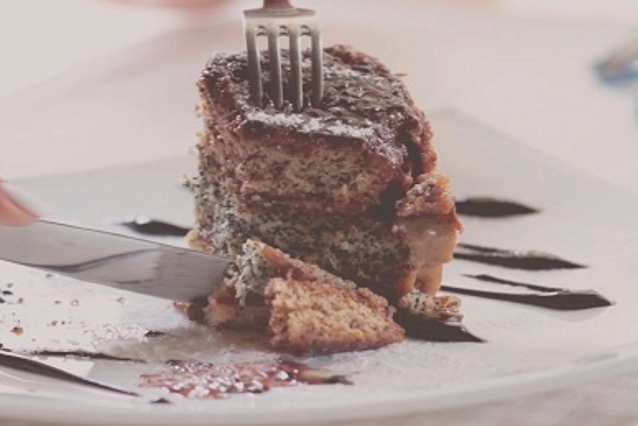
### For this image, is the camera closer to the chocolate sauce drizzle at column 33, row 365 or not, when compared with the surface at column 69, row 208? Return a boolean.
True

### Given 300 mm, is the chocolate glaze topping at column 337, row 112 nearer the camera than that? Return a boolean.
False

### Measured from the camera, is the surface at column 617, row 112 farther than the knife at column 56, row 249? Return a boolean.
True

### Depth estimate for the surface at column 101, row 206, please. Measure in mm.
Around 679 mm.

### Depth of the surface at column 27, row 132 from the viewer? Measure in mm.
Looks like 738 mm.

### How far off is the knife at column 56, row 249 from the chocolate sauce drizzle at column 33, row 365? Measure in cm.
Roughly 4.3 cm.

